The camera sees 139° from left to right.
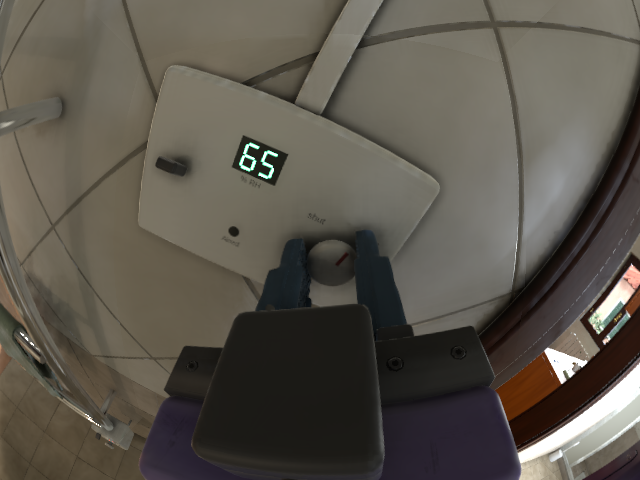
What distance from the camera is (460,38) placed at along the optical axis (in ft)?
0.361

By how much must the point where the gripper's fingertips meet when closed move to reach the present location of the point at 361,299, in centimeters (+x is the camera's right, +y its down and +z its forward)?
(0.9, 1.5, -5.7)

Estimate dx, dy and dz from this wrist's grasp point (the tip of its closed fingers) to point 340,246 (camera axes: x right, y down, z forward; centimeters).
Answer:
(0.4, -0.5, -1.6)

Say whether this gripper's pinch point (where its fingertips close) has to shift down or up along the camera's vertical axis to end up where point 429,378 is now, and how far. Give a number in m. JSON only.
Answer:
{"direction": "down", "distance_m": 0.026}

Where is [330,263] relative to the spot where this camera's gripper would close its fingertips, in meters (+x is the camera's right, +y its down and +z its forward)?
(-0.002, 0.005, -0.013)

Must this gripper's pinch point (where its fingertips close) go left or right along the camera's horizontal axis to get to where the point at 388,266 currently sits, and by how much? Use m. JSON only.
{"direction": "right", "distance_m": 0.023}

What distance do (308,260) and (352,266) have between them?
0.081 feet

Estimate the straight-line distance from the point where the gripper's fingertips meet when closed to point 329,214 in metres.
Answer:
0.024

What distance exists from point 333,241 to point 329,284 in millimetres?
27

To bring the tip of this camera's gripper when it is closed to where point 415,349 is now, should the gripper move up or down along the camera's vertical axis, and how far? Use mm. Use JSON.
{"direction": "down", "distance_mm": 21}

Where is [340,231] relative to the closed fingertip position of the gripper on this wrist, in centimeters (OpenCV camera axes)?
(0.5, -1.4, 0.1)

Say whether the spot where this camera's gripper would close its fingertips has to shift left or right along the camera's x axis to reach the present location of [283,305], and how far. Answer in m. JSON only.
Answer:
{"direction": "left", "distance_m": 0.022}

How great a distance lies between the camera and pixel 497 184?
15.5 cm

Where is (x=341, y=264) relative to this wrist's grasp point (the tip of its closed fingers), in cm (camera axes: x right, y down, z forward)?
(0.4, 0.5, -1.3)

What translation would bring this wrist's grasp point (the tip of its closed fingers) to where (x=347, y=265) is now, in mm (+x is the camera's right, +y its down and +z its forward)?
(8, 6, -13)

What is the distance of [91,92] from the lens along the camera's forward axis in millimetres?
130

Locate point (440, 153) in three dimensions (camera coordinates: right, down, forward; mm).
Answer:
(77, -55, 150)

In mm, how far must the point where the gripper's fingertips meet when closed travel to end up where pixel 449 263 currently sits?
101

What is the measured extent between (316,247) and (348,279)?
1.06 inches

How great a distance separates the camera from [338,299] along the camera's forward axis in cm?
18.6
